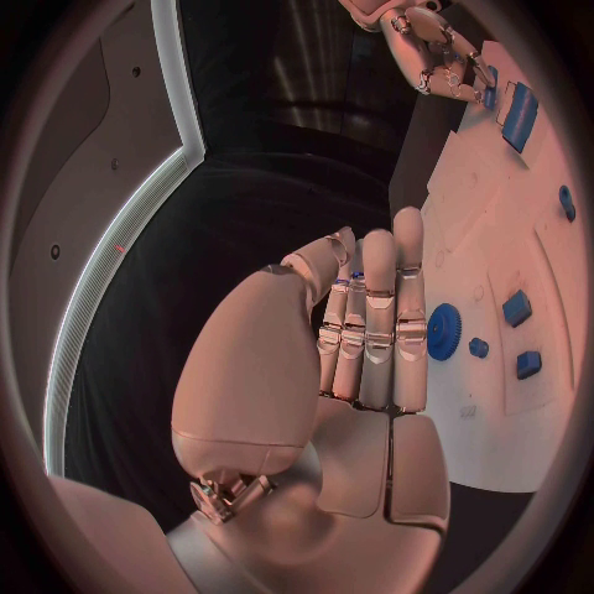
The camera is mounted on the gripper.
- pixel (291, 217) depth estimate (inches): 30.9
- depth reading for pixel (364, 183) (inches): 33.6
- pixel (165, 354) vs pixel (170, 290) nearer camera: pixel (165, 354)
- distance from camera to pixel (186, 342) (inches): 22.2
- 3D distance between pixel (364, 183) and pixel (176, 249) (inches): 42.9
